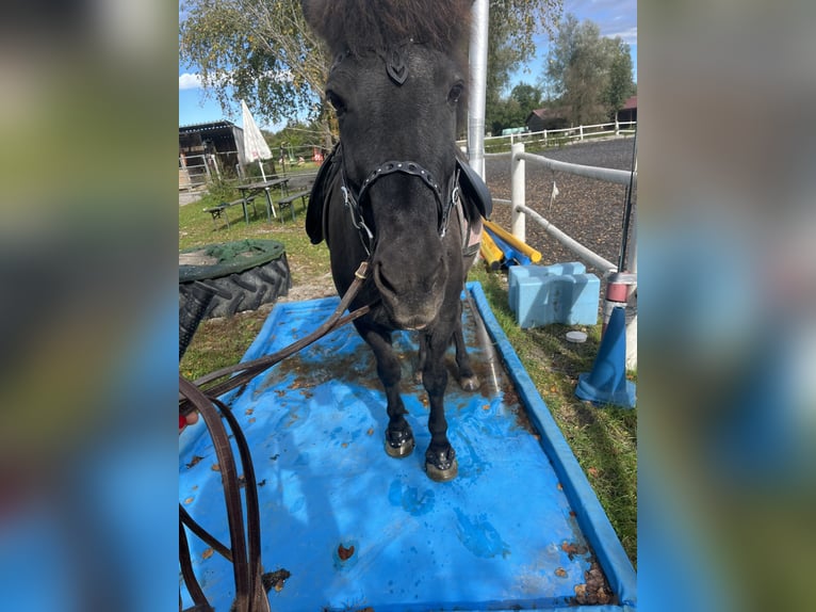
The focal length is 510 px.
At full length, the blue plastic container near column 553, row 294 measures close to 0.53 m.
The distance of the blue plastic container near column 553, row 294 from the yellow plastic object near column 512, row 241 is about 1.00 m.
Comparing the yellow plastic object near column 512, row 241 with the blue plastic container near column 553, row 294, the nearer to the camera is the blue plastic container.
